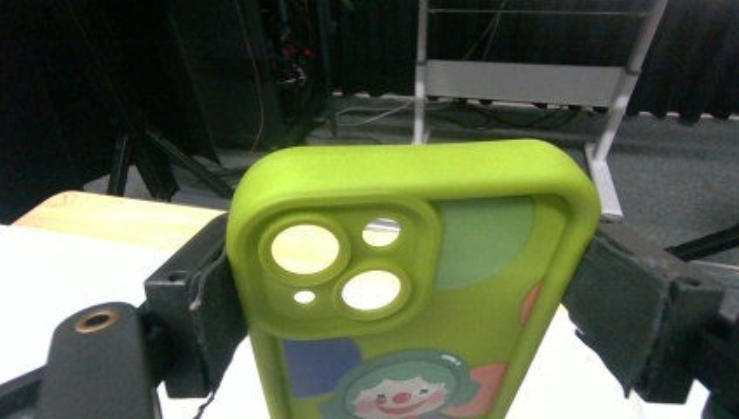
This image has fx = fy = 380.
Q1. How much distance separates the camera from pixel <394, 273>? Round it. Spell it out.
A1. eight centimetres

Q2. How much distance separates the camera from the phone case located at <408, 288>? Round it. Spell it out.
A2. eight centimetres

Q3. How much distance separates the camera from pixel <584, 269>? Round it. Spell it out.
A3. eight centimetres

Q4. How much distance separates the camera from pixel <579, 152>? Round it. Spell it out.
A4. one hundred sixty-four centimetres

